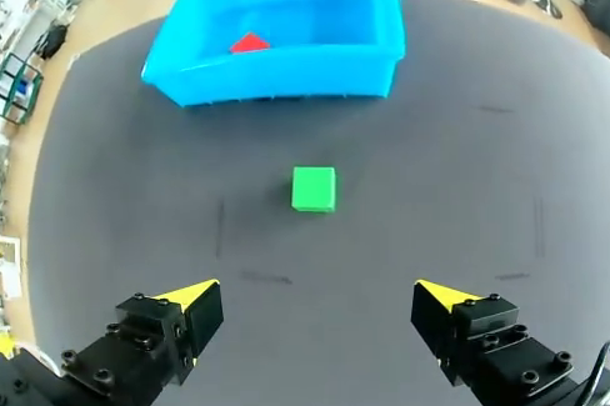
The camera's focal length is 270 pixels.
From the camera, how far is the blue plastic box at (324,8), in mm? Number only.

257

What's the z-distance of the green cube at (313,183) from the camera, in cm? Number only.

19.2

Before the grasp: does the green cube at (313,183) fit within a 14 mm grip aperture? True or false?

false

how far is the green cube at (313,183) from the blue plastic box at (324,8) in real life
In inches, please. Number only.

8.7

